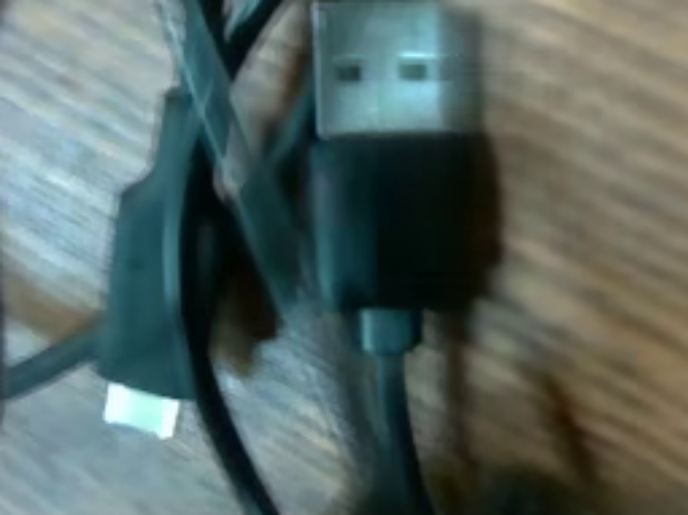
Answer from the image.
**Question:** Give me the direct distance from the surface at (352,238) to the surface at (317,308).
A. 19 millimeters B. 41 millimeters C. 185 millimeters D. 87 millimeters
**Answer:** A.

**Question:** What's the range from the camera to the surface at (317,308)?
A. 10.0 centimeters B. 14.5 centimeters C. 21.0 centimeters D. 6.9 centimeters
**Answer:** A.

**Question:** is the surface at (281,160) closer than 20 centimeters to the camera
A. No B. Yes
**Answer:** B.

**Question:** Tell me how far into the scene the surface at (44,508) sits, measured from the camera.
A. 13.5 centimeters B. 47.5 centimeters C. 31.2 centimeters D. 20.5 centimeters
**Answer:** A.

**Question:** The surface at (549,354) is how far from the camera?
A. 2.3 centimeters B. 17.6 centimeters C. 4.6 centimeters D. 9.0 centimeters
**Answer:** D.

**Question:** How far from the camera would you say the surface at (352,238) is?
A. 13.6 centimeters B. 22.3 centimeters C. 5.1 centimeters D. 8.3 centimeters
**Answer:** D.

